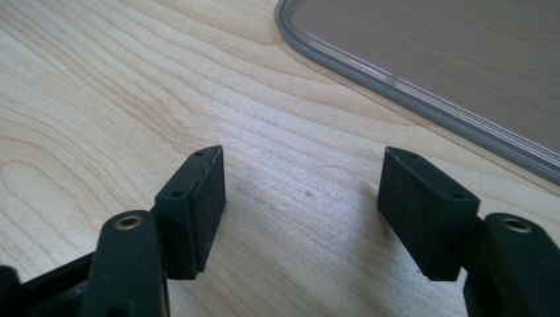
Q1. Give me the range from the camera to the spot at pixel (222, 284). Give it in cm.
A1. 9.3 cm

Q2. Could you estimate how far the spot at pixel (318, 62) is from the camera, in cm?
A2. 14.1 cm

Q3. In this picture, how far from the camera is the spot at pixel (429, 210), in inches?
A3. 2.7 in

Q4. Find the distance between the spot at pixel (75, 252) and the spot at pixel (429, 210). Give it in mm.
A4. 111 mm

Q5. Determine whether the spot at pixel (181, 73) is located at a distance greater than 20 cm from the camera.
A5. No

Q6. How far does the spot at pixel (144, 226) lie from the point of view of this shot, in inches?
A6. 2.5 in

